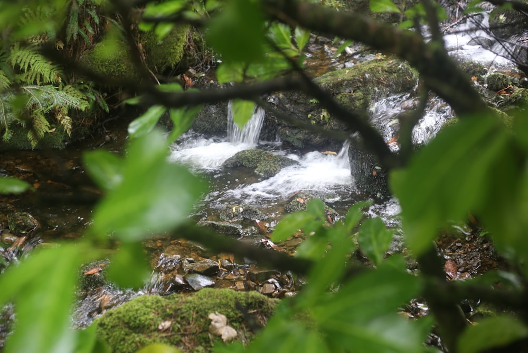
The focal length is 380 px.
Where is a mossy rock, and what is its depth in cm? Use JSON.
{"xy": [347, 94], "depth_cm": 235.1}
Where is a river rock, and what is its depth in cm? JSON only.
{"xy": [259, 162], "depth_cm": 228.4}
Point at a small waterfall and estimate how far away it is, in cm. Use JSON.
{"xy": [247, 129], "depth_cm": 267.5}
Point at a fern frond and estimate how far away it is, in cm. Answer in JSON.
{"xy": [34, 65], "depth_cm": 227.5}
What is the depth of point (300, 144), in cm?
245.5
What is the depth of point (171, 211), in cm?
46.8
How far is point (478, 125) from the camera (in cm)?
47.0
